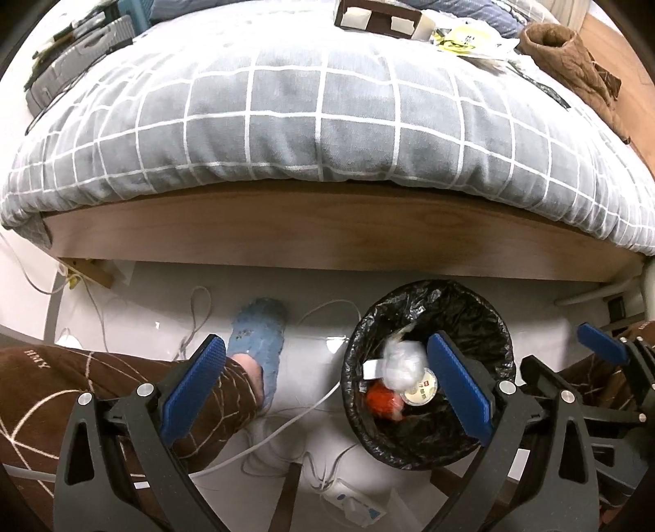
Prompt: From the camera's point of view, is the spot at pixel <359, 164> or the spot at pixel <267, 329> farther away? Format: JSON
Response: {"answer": "spot at pixel <267, 329>"}

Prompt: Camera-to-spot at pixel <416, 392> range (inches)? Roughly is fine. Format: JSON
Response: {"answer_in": 17}

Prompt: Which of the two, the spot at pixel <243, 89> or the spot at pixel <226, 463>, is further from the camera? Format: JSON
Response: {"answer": "spot at pixel <226, 463>"}

